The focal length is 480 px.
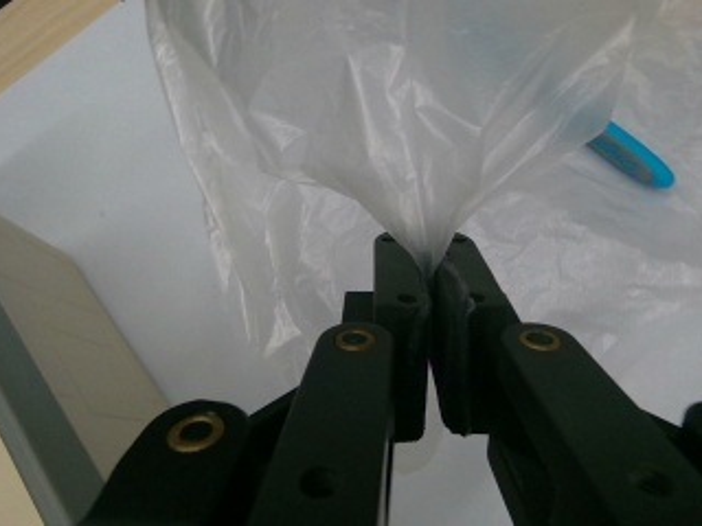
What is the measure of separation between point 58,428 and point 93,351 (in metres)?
0.063

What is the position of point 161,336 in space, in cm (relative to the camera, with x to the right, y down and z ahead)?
(-7.7, 3.0, 20.0)

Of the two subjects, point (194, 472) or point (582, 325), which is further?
point (582, 325)

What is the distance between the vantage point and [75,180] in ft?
0.788

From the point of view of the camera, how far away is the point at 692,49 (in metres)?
0.192

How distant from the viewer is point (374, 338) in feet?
0.251

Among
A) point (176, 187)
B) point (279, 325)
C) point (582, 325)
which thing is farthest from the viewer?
point (176, 187)

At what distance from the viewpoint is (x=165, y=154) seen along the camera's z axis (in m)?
0.234

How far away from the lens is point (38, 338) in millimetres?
138

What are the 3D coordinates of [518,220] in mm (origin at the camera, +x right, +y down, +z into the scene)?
(66, -17, 183)

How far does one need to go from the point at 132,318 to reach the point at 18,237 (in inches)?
1.98

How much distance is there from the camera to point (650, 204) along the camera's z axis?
0.174 meters

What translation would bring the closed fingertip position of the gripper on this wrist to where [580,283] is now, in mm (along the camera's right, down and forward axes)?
(66, 6, 59)

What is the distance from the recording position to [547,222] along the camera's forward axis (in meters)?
0.180

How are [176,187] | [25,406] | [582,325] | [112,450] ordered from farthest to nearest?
[176,187] → [582,325] → [112,450] → [25,406]

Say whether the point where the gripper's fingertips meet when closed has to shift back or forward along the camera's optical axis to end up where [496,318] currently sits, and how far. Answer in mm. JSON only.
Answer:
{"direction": "back", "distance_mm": 28}

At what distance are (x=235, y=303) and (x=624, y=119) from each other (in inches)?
6.95

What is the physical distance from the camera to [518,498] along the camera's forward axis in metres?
0.069

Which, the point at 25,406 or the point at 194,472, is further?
the point at 25,406

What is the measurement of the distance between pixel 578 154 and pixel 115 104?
22.7cm

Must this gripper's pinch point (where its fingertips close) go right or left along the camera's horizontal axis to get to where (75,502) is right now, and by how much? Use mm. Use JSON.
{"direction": "left", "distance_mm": 71}

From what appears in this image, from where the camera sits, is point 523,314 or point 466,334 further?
point 523,314

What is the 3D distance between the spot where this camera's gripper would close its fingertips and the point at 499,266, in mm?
78

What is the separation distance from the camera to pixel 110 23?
0.912 feet

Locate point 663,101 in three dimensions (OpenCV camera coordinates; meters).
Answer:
(0.130, -0.067, 0.187)

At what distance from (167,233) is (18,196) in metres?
0.087

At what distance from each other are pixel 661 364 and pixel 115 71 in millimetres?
290
